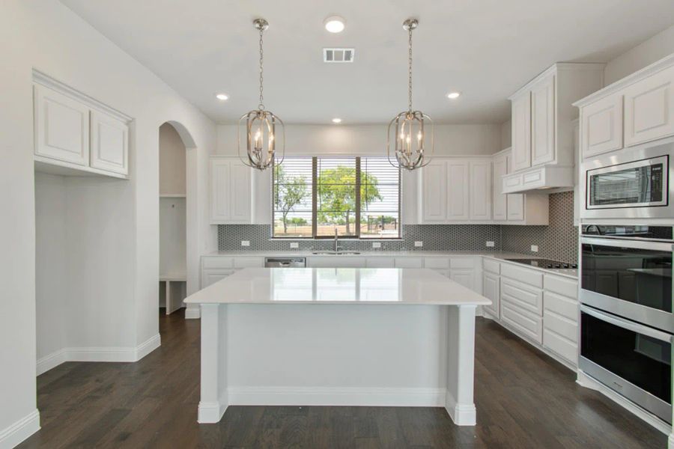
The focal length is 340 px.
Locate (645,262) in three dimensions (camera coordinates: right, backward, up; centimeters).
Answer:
(202, -224, -25)

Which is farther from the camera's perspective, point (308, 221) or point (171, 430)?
point (308, 221)

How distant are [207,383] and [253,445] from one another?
20.0 inches

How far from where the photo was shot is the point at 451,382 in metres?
2.41

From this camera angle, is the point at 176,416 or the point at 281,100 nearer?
the point at 176,416

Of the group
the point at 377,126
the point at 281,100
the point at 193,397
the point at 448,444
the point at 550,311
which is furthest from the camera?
the point at 377,126

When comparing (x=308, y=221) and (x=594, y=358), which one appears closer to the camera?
(x=594, y=358)

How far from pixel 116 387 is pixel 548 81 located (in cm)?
481

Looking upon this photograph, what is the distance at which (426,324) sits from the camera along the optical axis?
2.51 meters

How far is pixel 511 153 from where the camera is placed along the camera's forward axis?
13.7ft

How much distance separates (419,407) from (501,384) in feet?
2.82

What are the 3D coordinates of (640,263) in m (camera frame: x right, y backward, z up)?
(2.02, -2.28, -0.26)

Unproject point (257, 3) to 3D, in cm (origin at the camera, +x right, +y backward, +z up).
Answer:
(-57, -243, 157)

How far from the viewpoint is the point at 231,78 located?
3.67 meters

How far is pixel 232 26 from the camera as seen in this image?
2.71 m

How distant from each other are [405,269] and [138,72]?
324 centimetres

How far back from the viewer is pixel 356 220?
5535 mm

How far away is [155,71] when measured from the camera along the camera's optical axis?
139 inches

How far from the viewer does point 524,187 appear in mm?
3805

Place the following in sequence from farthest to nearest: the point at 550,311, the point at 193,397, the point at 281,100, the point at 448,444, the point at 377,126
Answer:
the point at 377,126, the point at 281,100, the point at 550,311, the point at 193,397, the point at 448,444

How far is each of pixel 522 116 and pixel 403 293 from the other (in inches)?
113

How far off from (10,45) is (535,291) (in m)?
4.65

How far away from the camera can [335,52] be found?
10.1 ft
